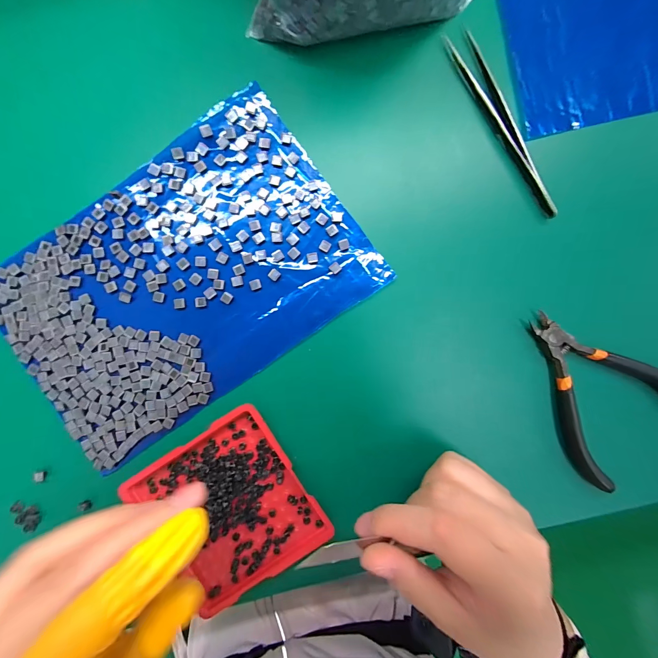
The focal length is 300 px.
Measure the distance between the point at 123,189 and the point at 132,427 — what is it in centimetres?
15.2

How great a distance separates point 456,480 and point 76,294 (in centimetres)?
25.2

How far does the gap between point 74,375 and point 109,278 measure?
0.066 meters

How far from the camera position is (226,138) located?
190mm

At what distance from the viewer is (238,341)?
19.3 centimetres

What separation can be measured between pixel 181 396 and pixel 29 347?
0.101 metres

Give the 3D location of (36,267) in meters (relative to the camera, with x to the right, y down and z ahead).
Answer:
(-0.186, -0.039, 0.190)

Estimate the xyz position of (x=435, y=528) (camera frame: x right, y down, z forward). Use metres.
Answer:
(0.046, 0.086, 0.129)

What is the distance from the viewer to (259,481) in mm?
193

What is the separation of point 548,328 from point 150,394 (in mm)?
256

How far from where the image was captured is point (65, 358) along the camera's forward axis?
0.628 ft

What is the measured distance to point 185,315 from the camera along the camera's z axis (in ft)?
0.631

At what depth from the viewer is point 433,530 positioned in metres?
0.129

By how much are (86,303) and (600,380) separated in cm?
36.9

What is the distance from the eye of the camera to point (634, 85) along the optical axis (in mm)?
193

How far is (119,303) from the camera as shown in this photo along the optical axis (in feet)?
0.630

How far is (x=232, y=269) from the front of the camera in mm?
192

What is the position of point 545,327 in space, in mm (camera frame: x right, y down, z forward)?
(138, -1, 191)
